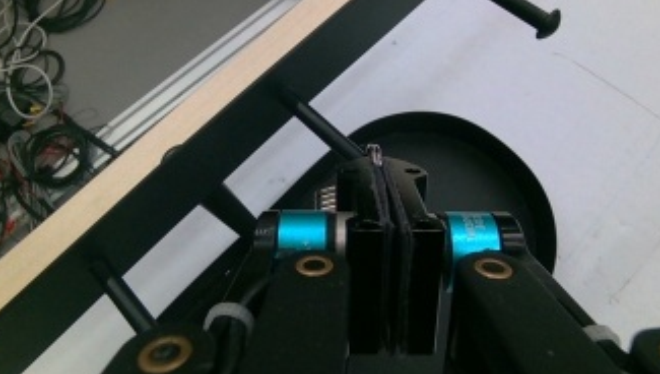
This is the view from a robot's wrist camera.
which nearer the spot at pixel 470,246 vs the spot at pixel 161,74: The spot at pixel 470,246
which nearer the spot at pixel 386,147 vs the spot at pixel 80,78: The spot at pixel 386,147
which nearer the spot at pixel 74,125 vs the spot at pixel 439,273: The spot at pixel 439,273
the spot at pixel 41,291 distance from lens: 4.0 in
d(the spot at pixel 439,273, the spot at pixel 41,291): 3.5 in
